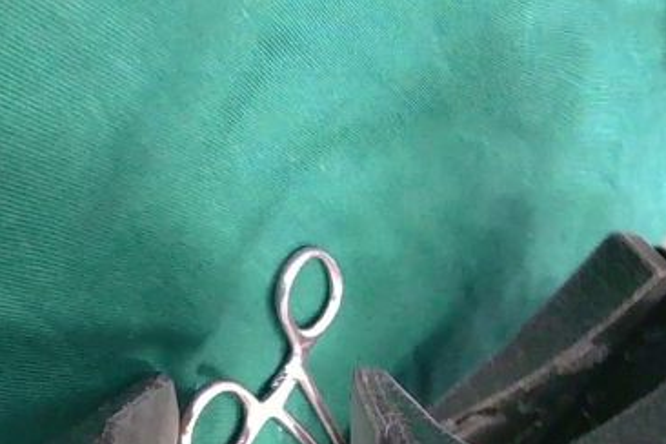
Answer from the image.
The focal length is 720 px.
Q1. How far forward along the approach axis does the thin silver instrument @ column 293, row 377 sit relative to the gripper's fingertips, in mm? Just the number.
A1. 18

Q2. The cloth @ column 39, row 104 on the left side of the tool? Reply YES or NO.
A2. YES

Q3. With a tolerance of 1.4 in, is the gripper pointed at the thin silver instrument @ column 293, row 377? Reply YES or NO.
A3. YES

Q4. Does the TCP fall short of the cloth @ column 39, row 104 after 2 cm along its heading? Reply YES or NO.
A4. NO

